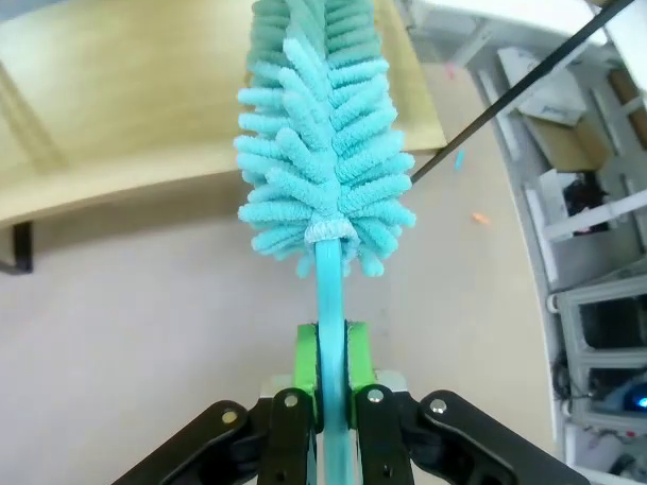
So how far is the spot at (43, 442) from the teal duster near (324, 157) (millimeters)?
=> 423 millimeters
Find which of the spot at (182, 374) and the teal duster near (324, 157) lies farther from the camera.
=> The spot at (182, 374)
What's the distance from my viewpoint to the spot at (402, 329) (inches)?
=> 16.2 inches
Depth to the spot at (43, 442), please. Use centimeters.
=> 29.8 centimeters
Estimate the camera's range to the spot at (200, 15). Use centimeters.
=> 25.7 centimeters
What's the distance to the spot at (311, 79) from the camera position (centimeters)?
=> 13.9 centimeters
